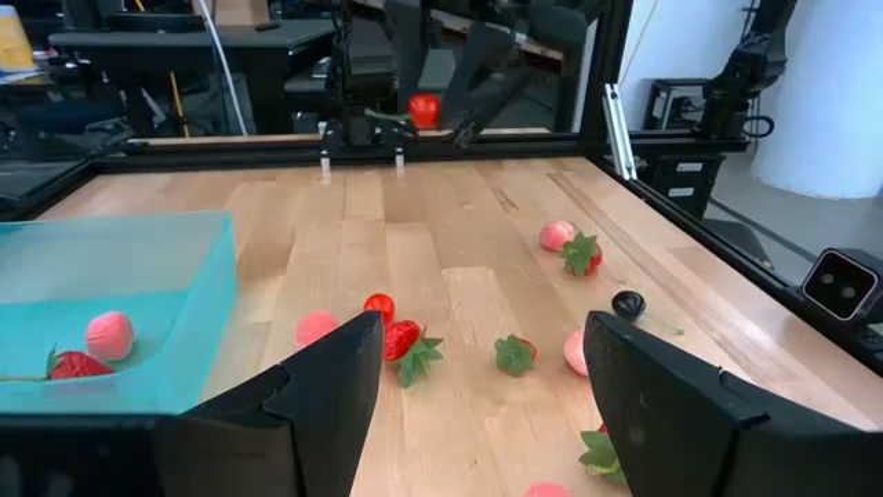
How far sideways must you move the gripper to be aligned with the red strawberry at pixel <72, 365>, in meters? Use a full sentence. The arm's lateral step to align the jaws with the red strawberry at pixel <72, 365> is 0.230 m left.
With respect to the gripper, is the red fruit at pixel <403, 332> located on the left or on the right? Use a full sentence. With respect to the fingers, the red fruit at pixel <403, 332> is located on the left.
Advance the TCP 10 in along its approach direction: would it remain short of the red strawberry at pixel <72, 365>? No.
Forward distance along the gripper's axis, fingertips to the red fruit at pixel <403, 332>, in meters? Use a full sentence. Moving straight along its axis, the tool tip reaches the level of the red fruit at pixel <403, 332> after 0.162 m.
